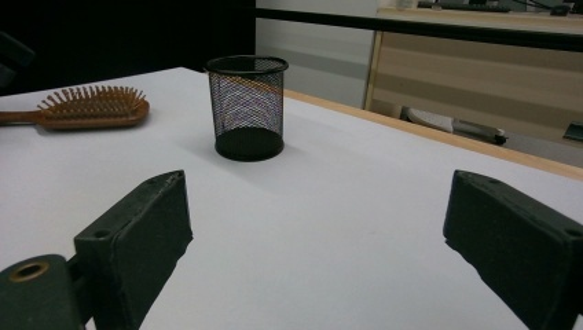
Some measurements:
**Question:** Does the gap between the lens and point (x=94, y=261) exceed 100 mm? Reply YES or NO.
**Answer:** NO

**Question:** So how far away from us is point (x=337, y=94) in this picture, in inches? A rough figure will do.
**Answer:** 63 in

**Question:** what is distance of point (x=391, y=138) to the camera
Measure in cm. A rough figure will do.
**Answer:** 40 cm

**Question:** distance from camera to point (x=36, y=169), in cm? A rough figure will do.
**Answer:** 30 cm

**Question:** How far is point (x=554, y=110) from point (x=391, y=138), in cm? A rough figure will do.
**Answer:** 110 cm

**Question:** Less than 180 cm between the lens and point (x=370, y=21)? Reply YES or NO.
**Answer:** YES

